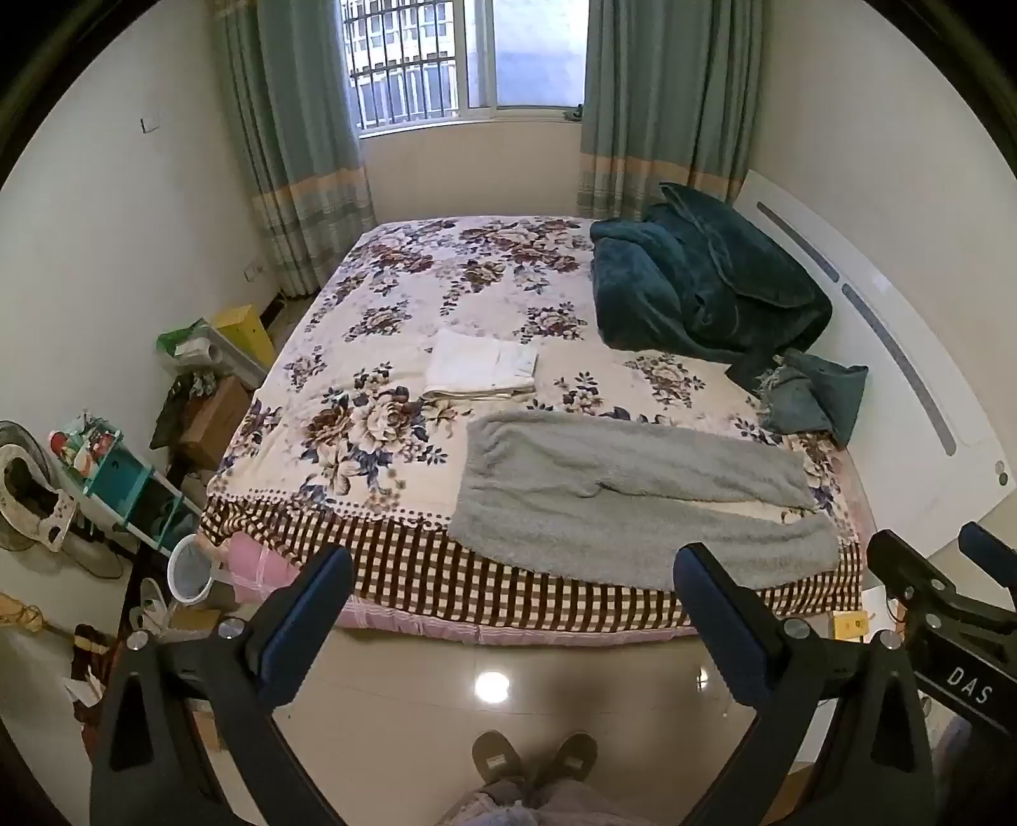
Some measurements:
Point to the folded white garment. Answer: (480, 366)
Locate a dark teal blanket with one point. Answer: (700, 280)
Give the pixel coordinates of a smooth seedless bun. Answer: I can't tell, because I don't see any smooth seedless bun.
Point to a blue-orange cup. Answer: No blue-orange cup in view, so I can't say.
Give the pixel coordinates of a bed. Answer: (407, 572)
